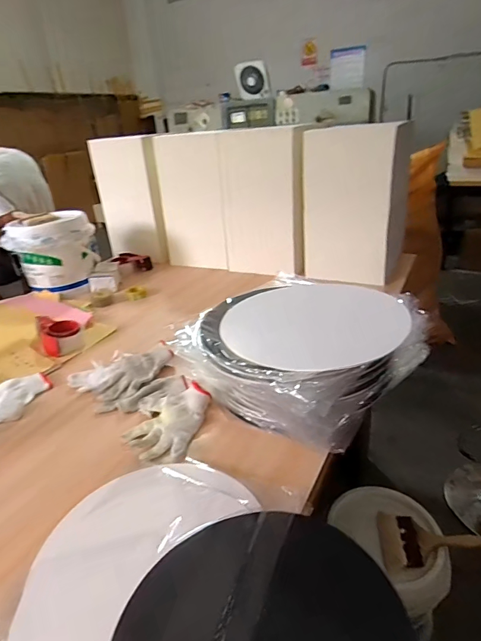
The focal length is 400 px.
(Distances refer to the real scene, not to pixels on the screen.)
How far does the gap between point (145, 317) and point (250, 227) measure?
0.500 metres

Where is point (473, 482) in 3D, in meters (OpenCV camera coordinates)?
(0.824, 0.574, 1.421)

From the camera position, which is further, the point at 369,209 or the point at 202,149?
the point at 202,149

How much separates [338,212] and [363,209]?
7.5cm

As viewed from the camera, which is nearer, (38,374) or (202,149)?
(38,374)

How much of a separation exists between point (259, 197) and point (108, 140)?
2.053 ft

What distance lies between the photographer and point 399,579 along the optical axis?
2.625 ft

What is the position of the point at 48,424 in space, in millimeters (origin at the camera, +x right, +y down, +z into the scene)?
(-371, 200, 777)

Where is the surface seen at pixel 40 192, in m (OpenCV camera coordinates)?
(-1.070, -0.685, 2.152)

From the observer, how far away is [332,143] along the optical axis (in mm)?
1164

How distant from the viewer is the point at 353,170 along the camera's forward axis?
1163 mm

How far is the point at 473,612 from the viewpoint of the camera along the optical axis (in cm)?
126.6

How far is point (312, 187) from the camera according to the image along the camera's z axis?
123.4cm

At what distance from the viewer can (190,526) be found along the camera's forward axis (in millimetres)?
522

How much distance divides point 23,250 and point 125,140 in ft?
1.813

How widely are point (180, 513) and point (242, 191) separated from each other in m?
1.059

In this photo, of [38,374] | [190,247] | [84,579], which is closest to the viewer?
[84,579]

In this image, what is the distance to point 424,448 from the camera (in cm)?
173.0

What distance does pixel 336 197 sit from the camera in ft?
3.991

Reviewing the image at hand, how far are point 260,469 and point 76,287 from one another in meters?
0.982

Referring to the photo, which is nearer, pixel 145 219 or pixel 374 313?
pixel 374 313

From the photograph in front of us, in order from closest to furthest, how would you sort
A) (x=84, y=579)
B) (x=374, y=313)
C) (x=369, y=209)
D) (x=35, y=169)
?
(x=84, y=579) → (x=374, y=313) → (x=369, y=209) → (x=35, y=169)

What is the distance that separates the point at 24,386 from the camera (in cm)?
85.6
